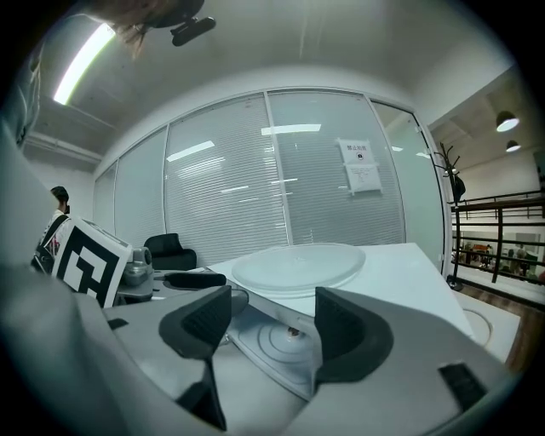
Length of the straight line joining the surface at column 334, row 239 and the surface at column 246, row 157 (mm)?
895 millimetres
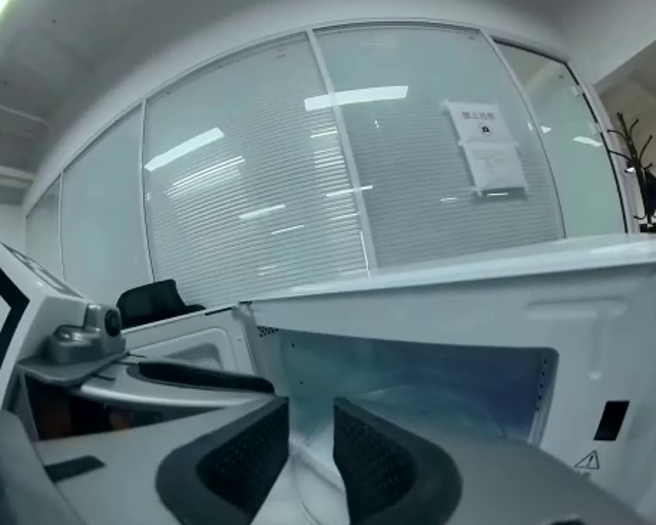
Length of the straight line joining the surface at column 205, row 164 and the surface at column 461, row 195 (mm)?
1157 millimetres
